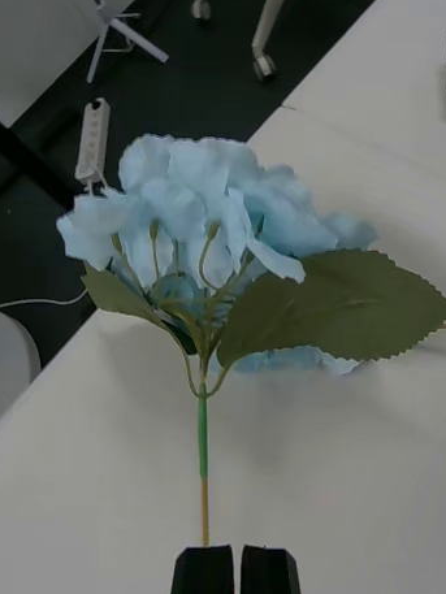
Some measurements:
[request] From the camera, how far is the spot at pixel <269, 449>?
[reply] 290 millimeters
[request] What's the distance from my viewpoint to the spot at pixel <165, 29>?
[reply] 1626 millimeters
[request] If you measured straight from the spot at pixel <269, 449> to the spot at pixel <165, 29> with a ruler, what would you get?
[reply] 1643 millimeters
